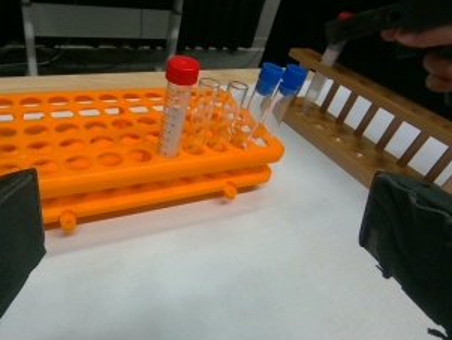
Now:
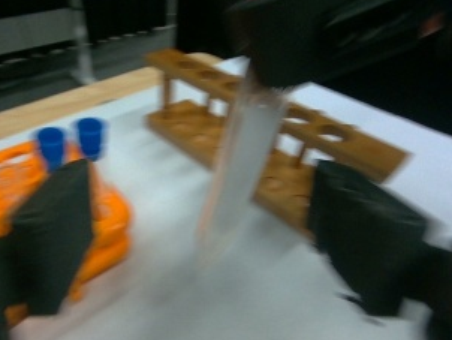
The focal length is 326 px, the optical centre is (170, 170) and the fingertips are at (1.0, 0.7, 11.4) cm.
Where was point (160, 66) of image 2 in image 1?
[300, 58]
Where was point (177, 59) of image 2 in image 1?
[314, 55]
